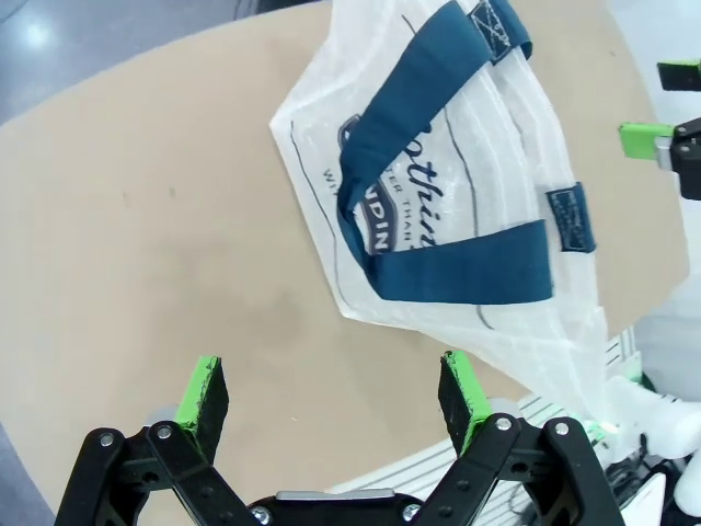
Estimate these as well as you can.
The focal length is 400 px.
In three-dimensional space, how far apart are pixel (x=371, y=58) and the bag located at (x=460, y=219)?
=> 0.139 m
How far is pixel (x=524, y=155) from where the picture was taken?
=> 0.177 m
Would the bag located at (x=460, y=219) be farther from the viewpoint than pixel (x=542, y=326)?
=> yes
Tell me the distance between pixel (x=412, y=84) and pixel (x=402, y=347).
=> 0.332 m
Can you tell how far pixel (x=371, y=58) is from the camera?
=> 0.265 m
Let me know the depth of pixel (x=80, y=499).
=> 0.066 m
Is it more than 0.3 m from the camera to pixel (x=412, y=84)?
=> no
